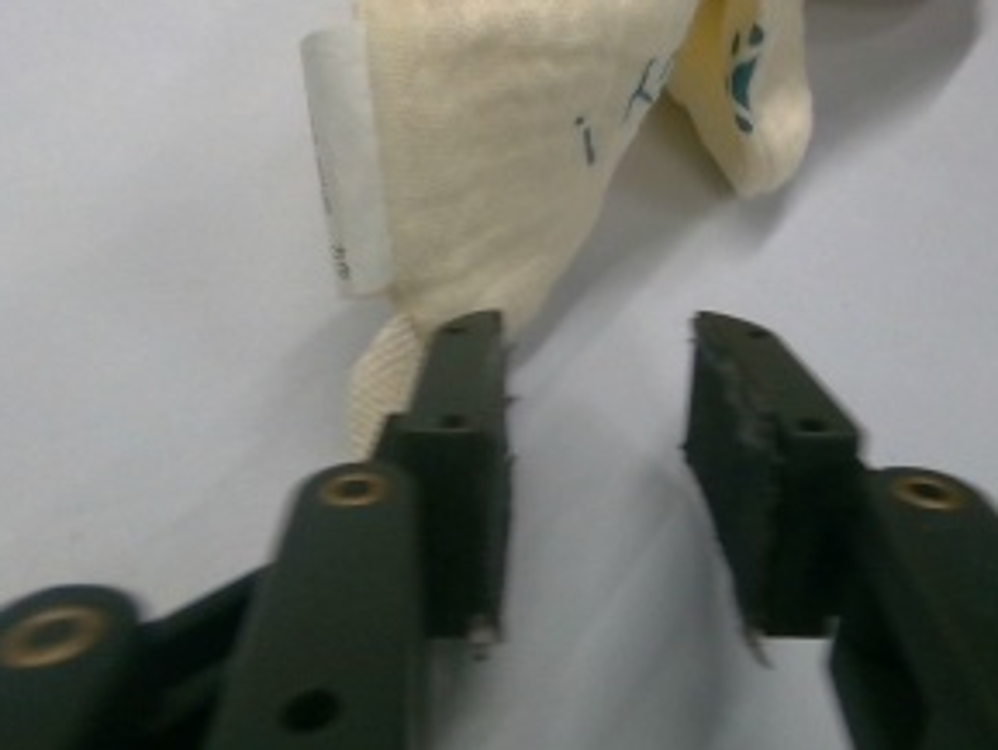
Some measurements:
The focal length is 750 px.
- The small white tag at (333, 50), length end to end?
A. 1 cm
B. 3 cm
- B
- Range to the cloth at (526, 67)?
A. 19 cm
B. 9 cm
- B
